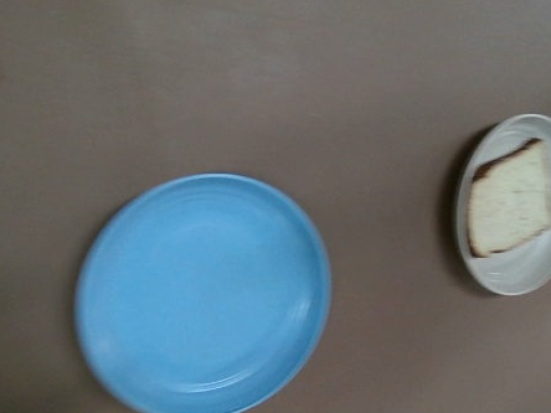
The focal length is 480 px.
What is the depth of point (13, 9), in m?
0.304
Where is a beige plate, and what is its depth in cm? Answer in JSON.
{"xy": [544, 259], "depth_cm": 56.9}
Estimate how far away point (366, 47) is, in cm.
42.8
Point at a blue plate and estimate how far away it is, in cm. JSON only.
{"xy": [202, 297], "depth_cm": 39.0}
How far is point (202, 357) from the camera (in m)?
0.399
